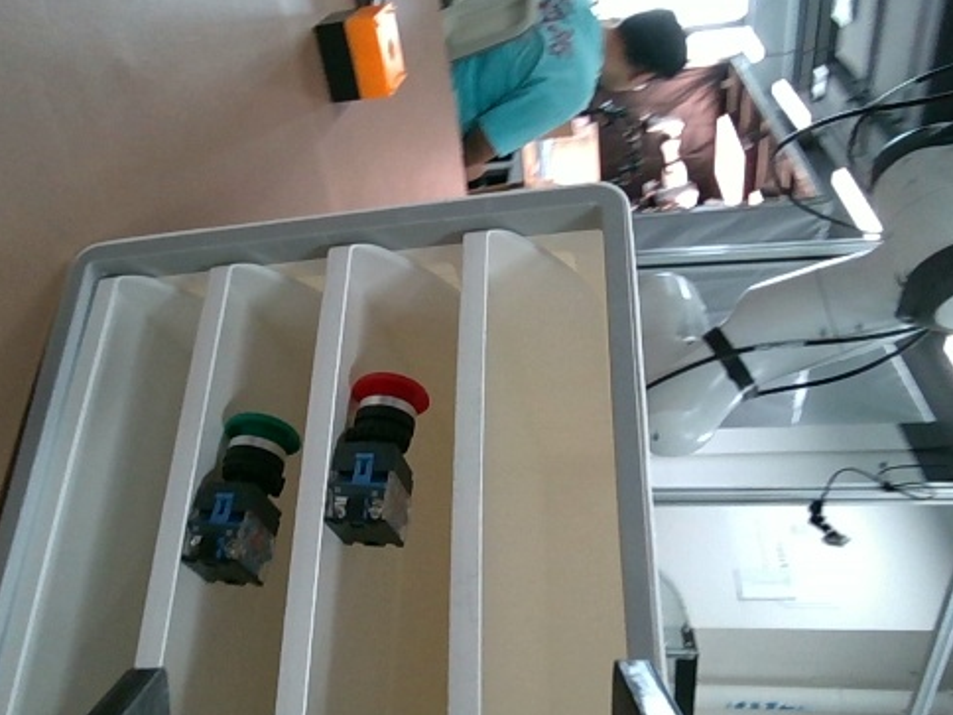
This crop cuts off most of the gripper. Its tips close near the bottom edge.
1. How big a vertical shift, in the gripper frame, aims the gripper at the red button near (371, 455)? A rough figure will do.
Up by 2cm
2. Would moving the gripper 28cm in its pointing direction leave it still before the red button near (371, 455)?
No
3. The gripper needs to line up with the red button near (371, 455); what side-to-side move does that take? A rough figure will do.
Left by 2cm
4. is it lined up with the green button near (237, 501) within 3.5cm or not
No
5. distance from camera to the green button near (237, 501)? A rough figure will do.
34cm
